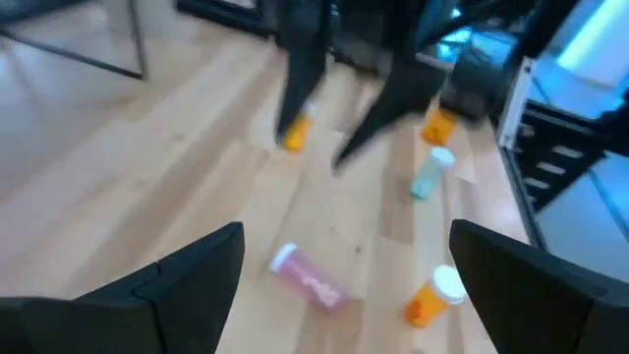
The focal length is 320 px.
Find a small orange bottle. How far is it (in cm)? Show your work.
Location: (439, 126)
Edges: (427, 121), (451, 133)
Apparent span = sqrt((451 - 427)**2 + (133 - 121)**2) = 27 px
Real span ~ 3.9 cm
Depth = focal length * real span / apparent span = 320 * 3.9 / 27 = 46.2 cm
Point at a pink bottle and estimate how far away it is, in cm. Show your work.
Location: (291, 265)
Edges: (277, 253), (343, 302)
Apparent span = sqrt((343 - 277)**2 + (302 - 253)**2) = 82 px
Real span ~ 7.0 cm
Depth = focal length * real span / apparent span = 320 * 7.0 / 82 = 27.3 cm
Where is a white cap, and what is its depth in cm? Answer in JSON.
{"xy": [448, 286], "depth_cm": 22.4}
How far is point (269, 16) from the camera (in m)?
0.24
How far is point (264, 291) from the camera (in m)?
0.26
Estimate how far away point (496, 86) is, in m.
0.18
